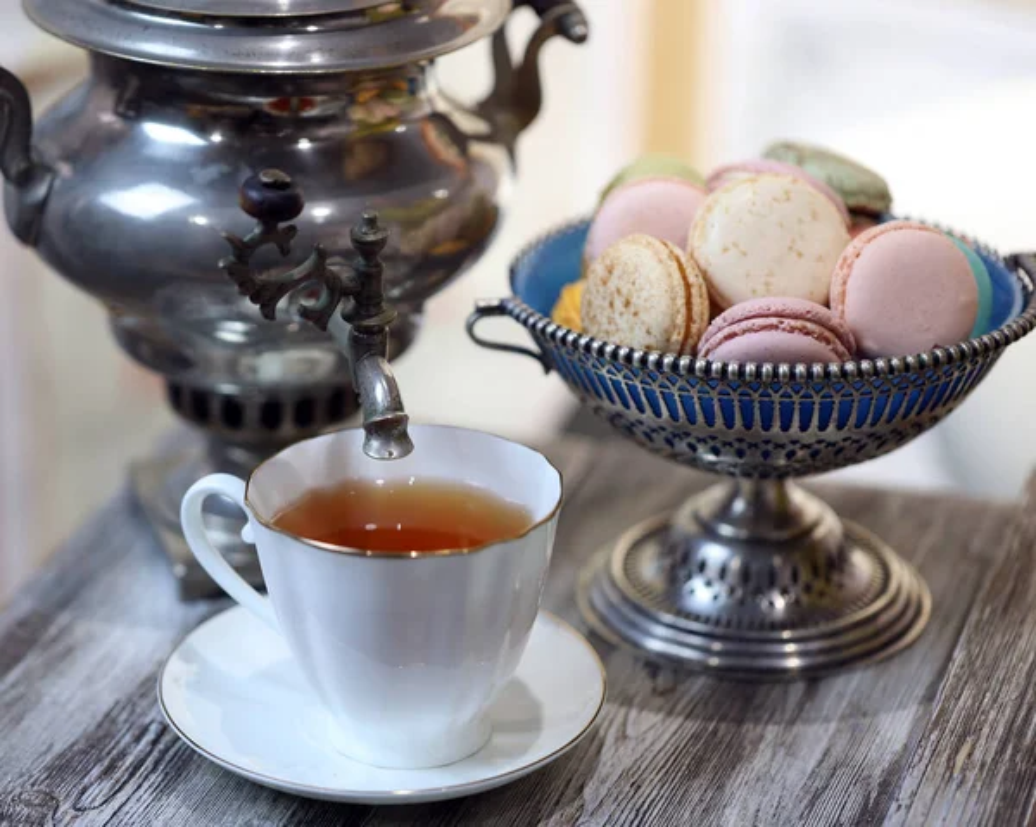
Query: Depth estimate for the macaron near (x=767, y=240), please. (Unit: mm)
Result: around 693 millimeters
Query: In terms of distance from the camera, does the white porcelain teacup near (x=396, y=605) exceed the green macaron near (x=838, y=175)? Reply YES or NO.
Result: NO
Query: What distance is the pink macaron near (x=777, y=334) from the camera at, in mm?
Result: around 665 millimeters
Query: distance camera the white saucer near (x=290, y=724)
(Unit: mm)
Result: around 663 millimeters
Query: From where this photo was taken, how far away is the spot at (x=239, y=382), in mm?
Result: around 764 millimeters
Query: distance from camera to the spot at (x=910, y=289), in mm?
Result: around 682 millimeters
